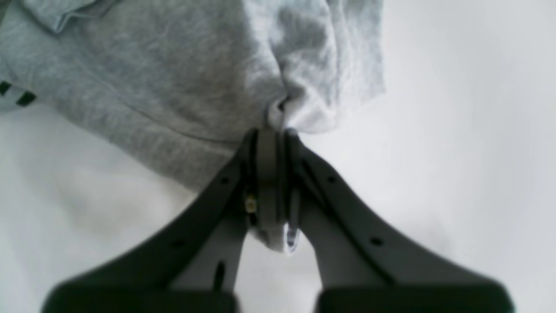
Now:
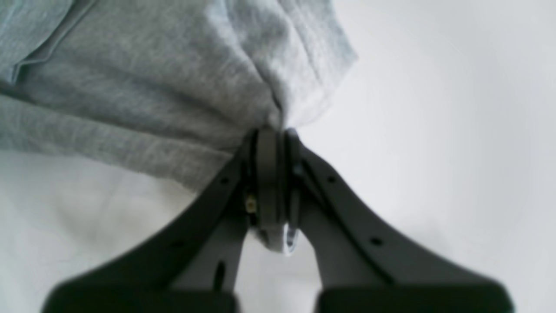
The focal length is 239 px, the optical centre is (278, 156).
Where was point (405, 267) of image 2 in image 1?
on the gripper
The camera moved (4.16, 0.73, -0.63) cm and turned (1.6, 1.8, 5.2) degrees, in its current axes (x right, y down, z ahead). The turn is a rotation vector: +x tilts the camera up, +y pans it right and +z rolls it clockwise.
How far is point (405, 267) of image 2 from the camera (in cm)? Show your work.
Match in image 1: it moves with the camera, so can't triangulate
Depth ≈ 5.1 cm
